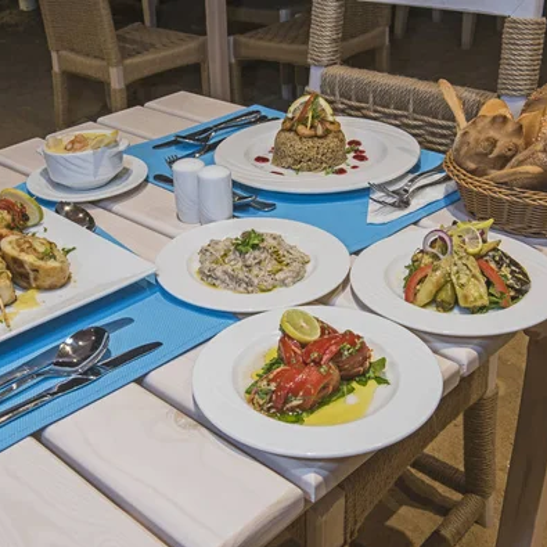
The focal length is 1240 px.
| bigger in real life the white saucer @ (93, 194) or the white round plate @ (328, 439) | white round plate |
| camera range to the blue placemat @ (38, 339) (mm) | 1105 |
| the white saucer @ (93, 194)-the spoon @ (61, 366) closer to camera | spoon |
